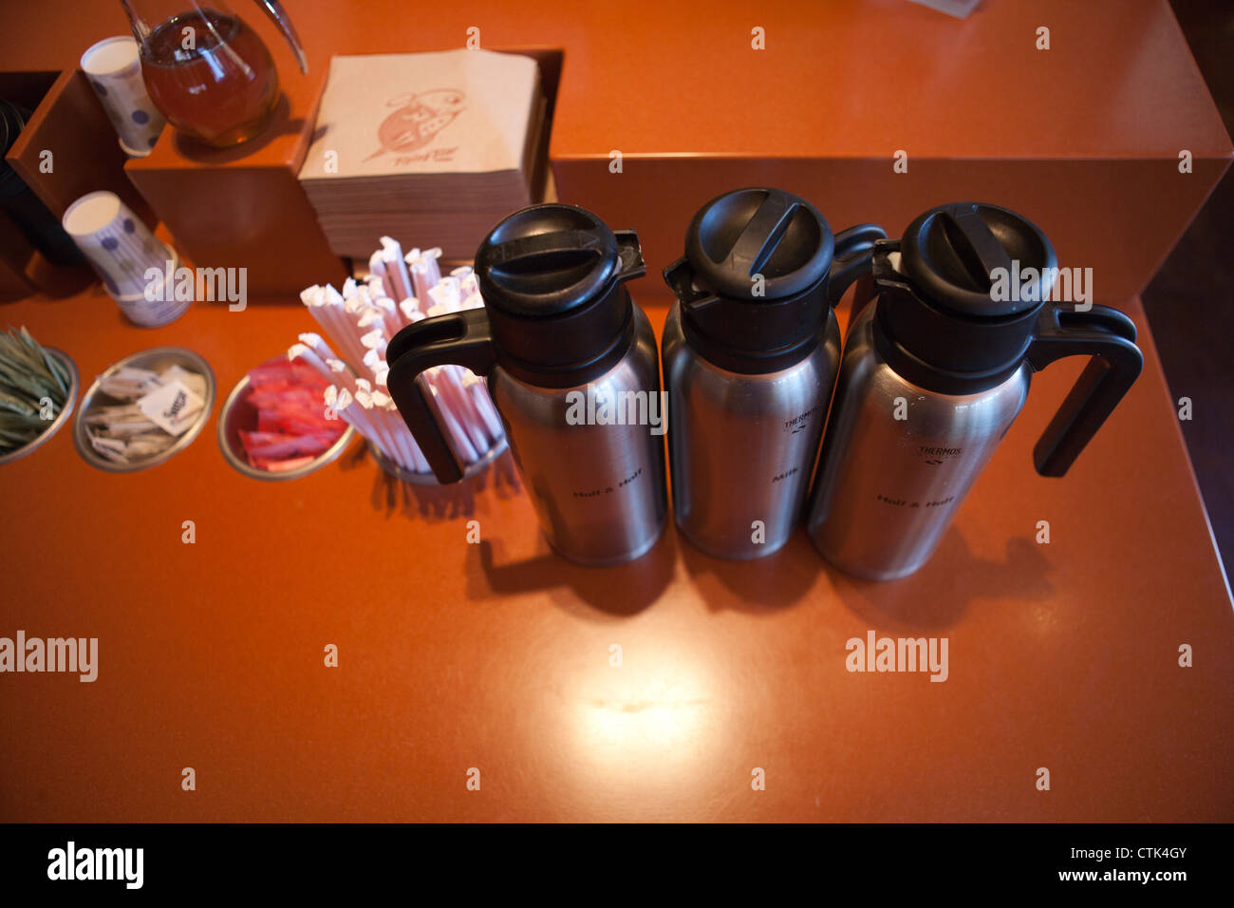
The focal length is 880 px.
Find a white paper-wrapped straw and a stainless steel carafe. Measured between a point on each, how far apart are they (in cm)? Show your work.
White paper-wrapped straw: pixel (370, 339), depth ~ 64.9 cm
Stainless steel carafe: pixel (951, 385), depth ~ 49.8 cm
Gap in the image plane ~ 37.3 cm
Depth gap = 64.9 - 49.8 = 15.1 cm
Distance = sqrt(gap in the image plane**2 + depth gap**2) = sqrt(37.3**2 + 15.1**2) = 40.2 cm
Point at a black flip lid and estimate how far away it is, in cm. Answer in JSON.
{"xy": [736, 286], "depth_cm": 46.1}
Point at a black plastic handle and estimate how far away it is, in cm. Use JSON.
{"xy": [428, 354], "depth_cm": 52.6}
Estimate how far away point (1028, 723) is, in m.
0.64
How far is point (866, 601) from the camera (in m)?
0.70
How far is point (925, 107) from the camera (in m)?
0.75
